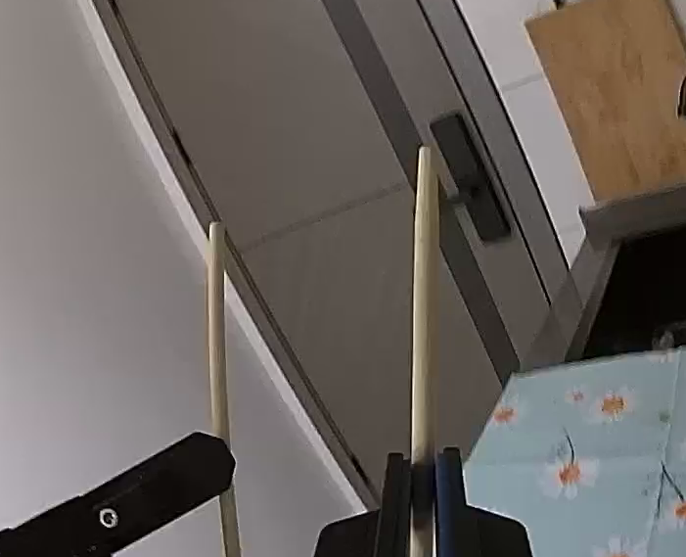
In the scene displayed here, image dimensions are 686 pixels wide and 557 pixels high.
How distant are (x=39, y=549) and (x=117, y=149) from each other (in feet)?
5.26

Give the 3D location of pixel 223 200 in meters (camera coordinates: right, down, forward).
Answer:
(-0.324, -0.212, 1.599)

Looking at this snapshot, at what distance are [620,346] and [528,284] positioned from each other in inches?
18.77

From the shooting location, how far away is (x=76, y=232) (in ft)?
4.71

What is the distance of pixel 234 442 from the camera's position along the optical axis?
1653 mm

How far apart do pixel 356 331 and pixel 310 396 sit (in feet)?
1.08

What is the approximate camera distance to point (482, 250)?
1266 mm

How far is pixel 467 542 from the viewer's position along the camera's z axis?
8.5 cm

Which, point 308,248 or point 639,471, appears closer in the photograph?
point 639,471

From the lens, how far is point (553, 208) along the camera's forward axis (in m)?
1.12

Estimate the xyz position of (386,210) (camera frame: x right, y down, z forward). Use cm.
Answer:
(9.6, -15.3, 135.8)

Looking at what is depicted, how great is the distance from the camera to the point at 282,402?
181.4cm

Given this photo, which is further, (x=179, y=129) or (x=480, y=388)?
(x=179, y=129)

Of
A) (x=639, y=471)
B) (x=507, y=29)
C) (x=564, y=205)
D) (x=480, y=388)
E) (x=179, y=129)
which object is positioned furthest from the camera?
(x=179, y=129)

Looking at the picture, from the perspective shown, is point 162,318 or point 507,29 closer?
point 507,29

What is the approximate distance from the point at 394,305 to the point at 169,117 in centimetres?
79.6

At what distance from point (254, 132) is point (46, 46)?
0.67 metres

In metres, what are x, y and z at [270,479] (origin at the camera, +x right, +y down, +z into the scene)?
(-0.226, 0.593, 1.719)

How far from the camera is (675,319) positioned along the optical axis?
0.96 metres

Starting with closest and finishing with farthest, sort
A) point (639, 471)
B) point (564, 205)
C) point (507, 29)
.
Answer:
point (639, 471) → point (507, 29) → point (564, 205)

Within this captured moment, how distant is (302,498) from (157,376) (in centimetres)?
62.6

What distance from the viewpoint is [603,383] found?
625 mm

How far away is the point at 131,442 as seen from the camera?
142.7 cm
